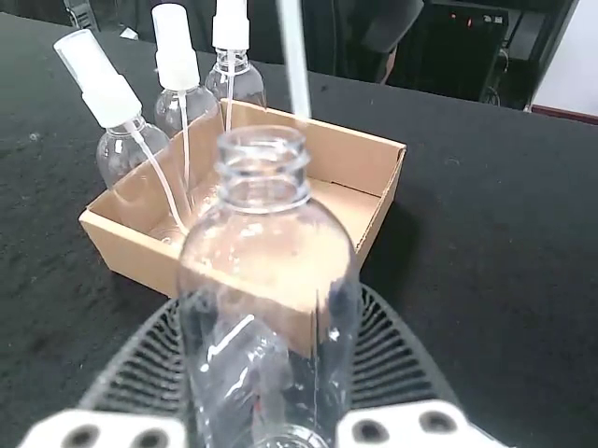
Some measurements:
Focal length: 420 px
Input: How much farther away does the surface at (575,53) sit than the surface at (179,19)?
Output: Approx. 141.5 cm.
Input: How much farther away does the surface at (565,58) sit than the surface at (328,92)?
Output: Approx. 119.1 cm.
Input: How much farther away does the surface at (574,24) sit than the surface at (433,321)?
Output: Approx. 130.6 cm.
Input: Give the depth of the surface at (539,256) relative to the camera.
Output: Approx. 32.5 cm.
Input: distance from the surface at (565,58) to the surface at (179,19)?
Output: Approx. 191.6 cm.
